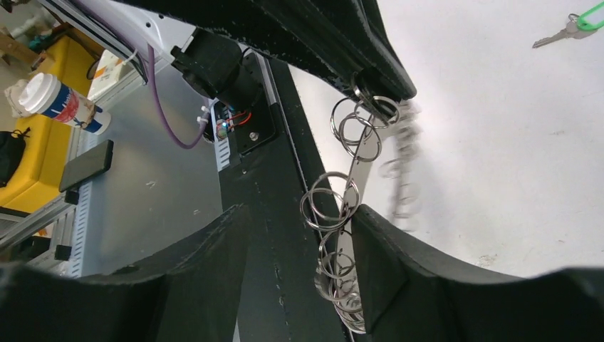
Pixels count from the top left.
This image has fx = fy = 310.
Which of the spot at pixel x=179, y=204 and the green-tagged key @ x=570, y=27 is at the front, depth-wise?
Options: the green-tagged key @ x=570, y=27 | the spot at pixel x=179, y=204
the green-tagged key @ x=570, y=27
In this picture, how far from the camera is the spot at pixel x=122, y=196?
Options: 501cm | 120cm | 245cm | 59cm
59cm
For this image, determine the depth of the spot at pixel x=177, y=45.
Options: 39cm | 280cm | 76cm | 146cm
39cm
Is the spot at pixel x=526, y=282 nearer to the camera than the spot at pixel x=476, y=248, or the other way round?
Options: the spot at pixel x=476, y=248 | the spot at pixel x=526, y=282
the spot at pixel x=526, y=282
Which has the lower depth value, the spot at pixel x=232, y=50 or the spot at pixel x=508, y=117?
Options: the spot at pixel x=508, y=117 | the spot at pixel x=232, y=50
the spot at pixel x=508, y=117
Estimate the real-world distance between the spot at pixel x=232, y=50 and the green-tagged key @ x=570, y=27.
Options: 39cm | 27cm
39cm
